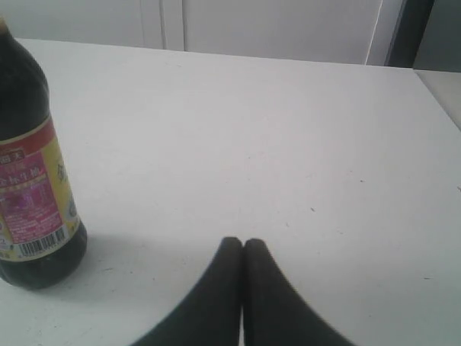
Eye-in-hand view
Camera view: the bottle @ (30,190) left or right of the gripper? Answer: Left
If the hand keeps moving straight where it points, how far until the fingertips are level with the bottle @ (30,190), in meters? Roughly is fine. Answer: Approx. 0.11 m
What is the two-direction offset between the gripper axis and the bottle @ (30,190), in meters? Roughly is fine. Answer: 0.13 m to the left, then 0.02 m down
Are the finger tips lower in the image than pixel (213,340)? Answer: No
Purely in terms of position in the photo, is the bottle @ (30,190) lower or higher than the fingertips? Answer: Higher
